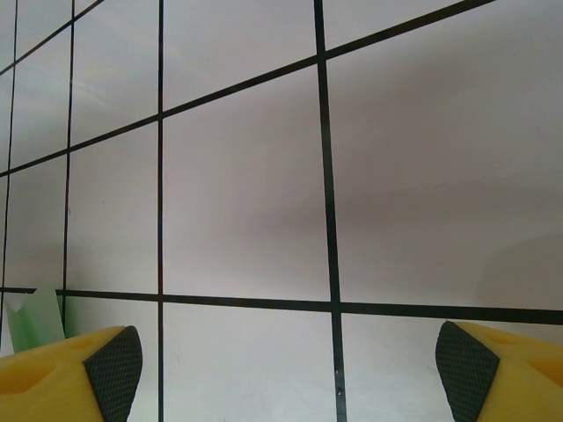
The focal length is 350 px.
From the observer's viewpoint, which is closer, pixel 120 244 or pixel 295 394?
pixel 295 394

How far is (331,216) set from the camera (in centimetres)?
13.5

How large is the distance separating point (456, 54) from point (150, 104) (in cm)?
15.9

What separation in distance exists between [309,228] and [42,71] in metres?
0.276

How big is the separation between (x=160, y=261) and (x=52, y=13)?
0.240 meters

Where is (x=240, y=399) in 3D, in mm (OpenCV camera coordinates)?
(-18, 81, 151)

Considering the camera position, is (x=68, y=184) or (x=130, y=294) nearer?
(x=130, y=294)

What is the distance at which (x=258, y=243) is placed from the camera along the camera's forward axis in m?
0.152

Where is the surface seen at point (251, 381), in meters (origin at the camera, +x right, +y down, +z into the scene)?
(-0.013, 0.072, 0.148)

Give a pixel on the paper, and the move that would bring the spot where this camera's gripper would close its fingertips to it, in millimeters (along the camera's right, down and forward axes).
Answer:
[38, 316], offset (-178, 40, 156)

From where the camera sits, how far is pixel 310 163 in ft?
0.463

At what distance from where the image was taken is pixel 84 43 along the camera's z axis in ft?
0.809

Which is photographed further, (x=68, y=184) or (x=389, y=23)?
(x=68, y=184)

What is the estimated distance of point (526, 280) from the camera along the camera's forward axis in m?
0.100

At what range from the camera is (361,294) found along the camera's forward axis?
12.6 centimetres

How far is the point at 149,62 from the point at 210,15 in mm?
49

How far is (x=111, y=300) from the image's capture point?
0.206 m

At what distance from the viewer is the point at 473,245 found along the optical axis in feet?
0.355
